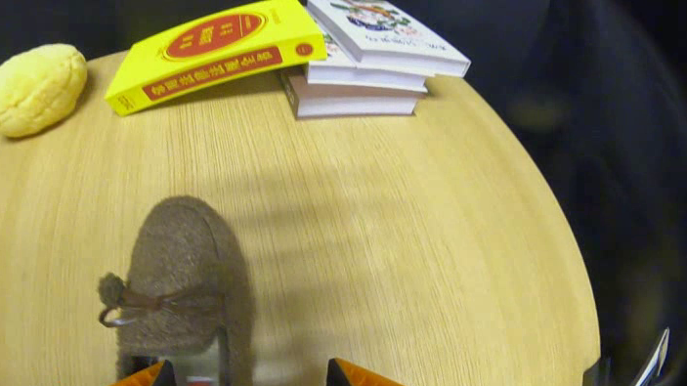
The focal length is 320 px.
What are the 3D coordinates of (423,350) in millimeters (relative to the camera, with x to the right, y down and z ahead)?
(73, 137, 223)

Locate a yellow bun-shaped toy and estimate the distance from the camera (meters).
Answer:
(34, 89), 0.231 meters

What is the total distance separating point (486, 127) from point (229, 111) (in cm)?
33.4

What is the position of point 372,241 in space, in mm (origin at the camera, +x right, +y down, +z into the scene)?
(26, 46, 269)

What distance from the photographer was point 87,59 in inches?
17.54

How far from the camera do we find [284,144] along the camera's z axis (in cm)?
32.1

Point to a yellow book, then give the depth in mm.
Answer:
[210, 50], 307 mm

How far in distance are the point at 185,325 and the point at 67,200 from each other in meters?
0.23

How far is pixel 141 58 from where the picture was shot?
13.28 inches

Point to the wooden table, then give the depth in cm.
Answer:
[396, 246], 27.0 cm

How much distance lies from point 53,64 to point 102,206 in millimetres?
238

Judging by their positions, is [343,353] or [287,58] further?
[287,58]

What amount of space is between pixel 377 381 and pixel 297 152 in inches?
9.89

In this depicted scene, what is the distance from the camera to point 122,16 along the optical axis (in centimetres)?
40.2

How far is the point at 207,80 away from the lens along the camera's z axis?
0.32m

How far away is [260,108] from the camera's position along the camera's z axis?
35.1 centimetres

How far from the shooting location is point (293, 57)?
0.31 m

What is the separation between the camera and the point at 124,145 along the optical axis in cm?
29.0

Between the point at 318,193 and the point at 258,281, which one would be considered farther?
the point at 318,193

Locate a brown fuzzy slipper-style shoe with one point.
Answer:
(188, 290)
